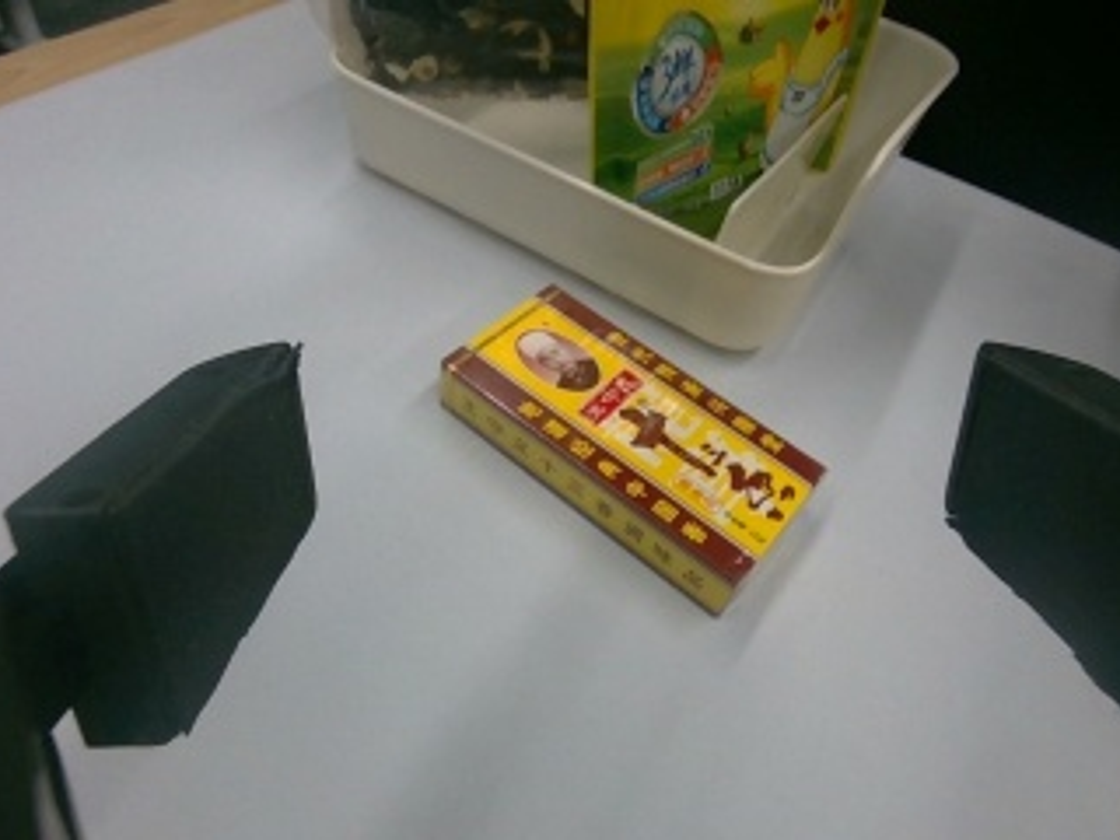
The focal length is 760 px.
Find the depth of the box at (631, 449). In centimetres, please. 24.3
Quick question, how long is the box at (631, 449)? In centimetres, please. 12.1
